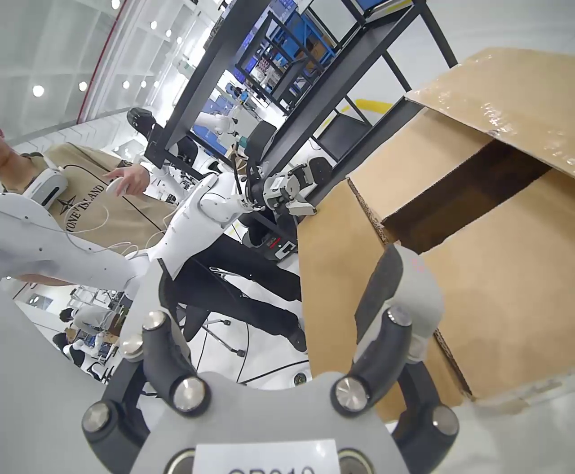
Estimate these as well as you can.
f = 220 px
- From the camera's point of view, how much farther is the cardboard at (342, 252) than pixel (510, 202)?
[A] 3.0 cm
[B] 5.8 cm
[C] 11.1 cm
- C
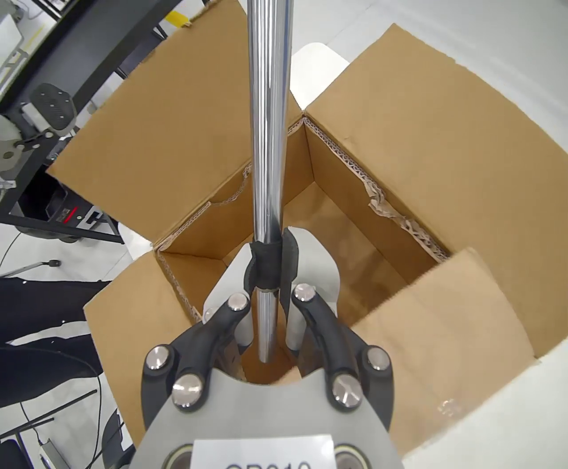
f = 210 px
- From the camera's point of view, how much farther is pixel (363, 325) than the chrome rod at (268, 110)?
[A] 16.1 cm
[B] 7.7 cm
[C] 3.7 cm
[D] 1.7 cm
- B
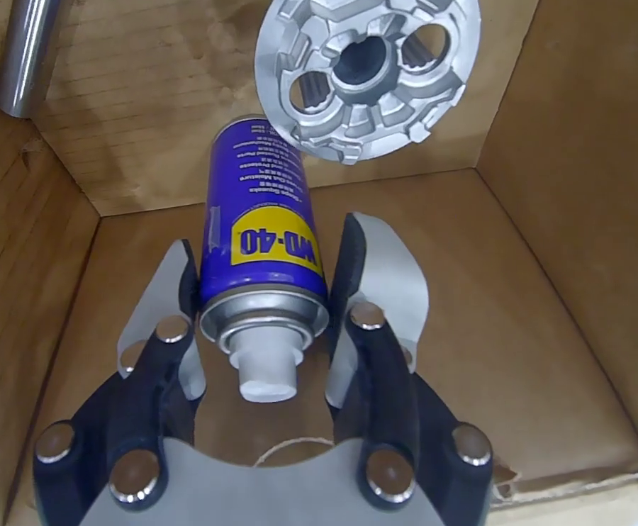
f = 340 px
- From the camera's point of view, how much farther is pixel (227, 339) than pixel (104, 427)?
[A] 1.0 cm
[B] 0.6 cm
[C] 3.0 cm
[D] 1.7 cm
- C
